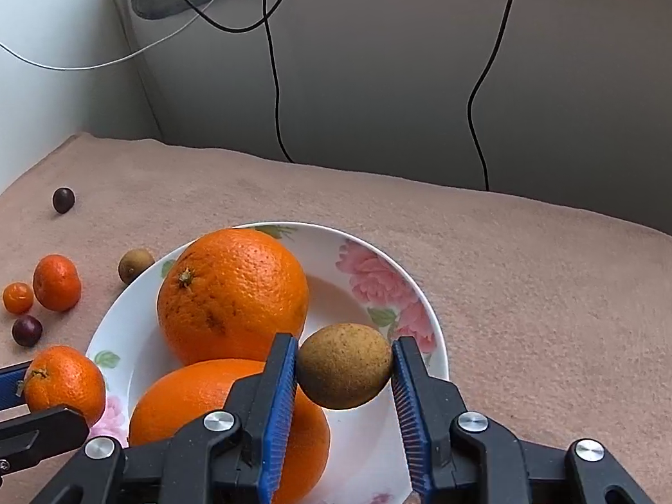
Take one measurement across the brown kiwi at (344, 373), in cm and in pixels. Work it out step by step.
True size ≈ 2.5 cm
Opposite edges: (344, 323), (344, 409)
Size in the image = 409 - 323 = 86 px
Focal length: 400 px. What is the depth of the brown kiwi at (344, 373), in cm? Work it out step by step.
Depth = focal length × true size / size in the image = 400 × 2.5 / 86 = 11.6 cm
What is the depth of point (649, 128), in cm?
28.6
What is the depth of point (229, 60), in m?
0.432
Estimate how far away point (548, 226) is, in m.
0.240
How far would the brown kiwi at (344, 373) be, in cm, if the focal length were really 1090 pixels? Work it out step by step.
Depth = focal length × true size / size in the image = 1090 × 2.5 / 86 = 31.7 cm
